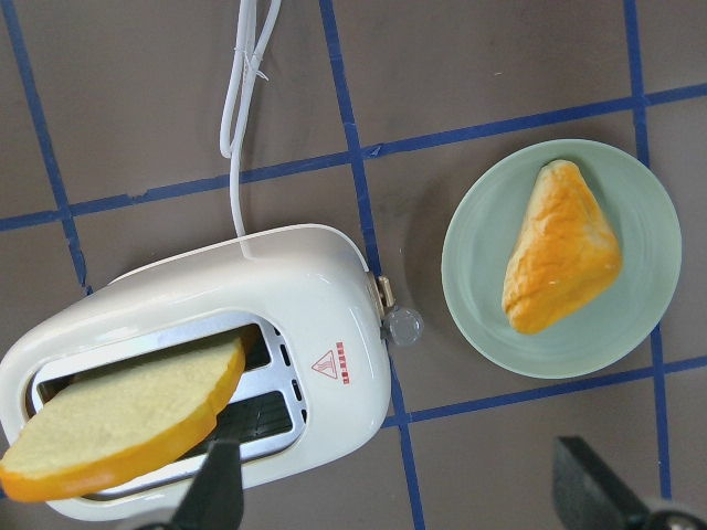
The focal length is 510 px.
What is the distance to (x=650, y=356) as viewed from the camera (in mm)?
466

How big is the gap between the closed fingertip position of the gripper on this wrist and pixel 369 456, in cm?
33.8

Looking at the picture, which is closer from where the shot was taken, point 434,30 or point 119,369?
point 119,369

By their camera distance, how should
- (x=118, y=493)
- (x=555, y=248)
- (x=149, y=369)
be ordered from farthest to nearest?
(x=555, y=248) > (x=118, y=493) > (x=149, y=369)

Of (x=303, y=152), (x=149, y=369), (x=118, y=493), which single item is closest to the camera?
(x=149, y=369)

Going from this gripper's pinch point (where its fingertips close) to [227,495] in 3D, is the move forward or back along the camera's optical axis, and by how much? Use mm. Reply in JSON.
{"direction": "back", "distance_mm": 31}

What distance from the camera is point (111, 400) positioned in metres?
0.262

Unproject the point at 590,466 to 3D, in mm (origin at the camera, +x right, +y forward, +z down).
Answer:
(57, 125, 50)

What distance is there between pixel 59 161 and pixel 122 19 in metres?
0.125

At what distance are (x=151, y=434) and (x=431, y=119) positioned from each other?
1.032 ft

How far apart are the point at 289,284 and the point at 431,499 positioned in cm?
31.7

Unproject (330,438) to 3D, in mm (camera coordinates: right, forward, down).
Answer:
(-17, 294, 102)

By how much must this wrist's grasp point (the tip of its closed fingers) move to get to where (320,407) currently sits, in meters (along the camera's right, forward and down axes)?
(-0.033, 0.131, 0.023)

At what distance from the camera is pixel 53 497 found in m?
0.211

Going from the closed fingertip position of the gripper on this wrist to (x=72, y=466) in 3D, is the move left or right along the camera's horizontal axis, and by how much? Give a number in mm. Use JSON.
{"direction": "left", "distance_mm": 130}

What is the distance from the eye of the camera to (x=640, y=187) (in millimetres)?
419

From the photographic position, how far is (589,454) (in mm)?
131

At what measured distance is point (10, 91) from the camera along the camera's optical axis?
0.403 metres

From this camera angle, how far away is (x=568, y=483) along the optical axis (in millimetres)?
135

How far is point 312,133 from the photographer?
41.8cm

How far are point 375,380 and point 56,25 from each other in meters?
0.366

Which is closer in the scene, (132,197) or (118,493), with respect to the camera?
(118,493)

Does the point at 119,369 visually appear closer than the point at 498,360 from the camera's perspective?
Yes

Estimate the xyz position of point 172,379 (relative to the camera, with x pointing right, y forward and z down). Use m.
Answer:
(-0.098, 0.267, 0.062)

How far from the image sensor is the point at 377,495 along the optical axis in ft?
1.586

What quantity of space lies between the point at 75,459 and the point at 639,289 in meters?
0.432

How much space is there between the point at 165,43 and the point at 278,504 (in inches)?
16.39
